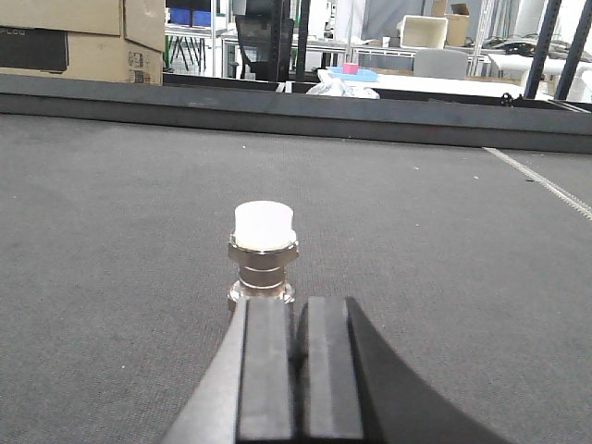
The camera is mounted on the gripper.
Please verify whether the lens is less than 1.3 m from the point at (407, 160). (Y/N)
Y
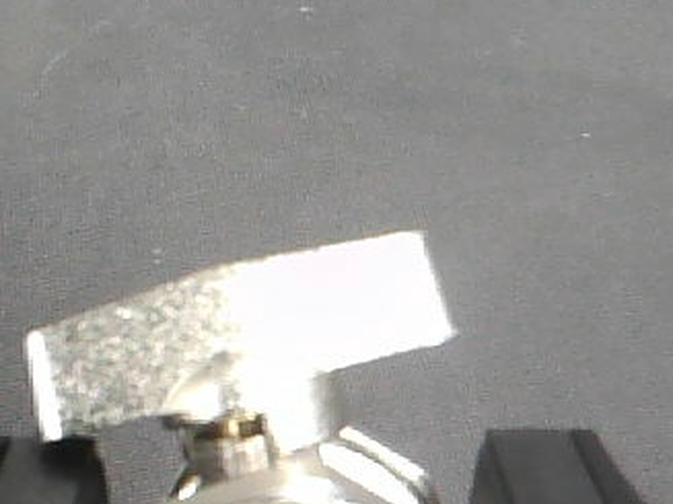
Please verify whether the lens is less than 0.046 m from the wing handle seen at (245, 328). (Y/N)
N
